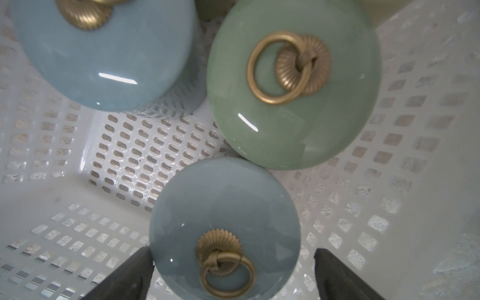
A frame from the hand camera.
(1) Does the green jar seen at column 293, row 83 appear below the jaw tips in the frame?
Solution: no
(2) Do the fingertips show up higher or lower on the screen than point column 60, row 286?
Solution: higher
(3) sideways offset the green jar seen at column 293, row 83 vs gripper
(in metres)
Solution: right by 0.023
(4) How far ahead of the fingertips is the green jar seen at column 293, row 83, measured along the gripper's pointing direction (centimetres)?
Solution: 1.0
